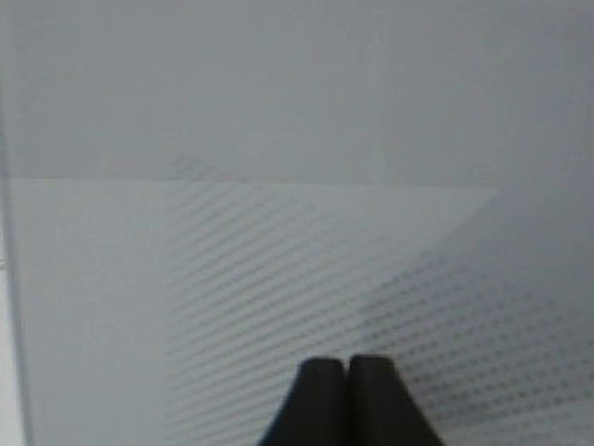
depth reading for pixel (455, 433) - 120mm
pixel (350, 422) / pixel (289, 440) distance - 11mm
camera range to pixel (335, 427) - 96mm
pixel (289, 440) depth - 93mm
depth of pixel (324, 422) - 96mm
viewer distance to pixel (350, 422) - 101mm
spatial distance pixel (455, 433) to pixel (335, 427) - 31mm
